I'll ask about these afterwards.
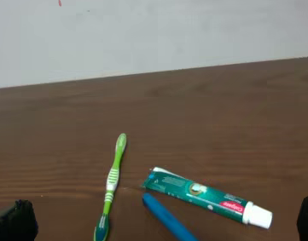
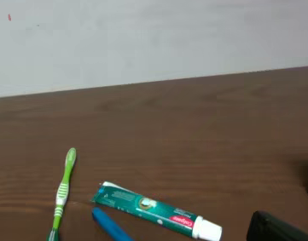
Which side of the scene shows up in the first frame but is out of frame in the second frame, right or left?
left
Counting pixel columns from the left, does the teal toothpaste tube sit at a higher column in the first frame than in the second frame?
yes
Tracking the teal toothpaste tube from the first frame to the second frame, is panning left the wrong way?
no
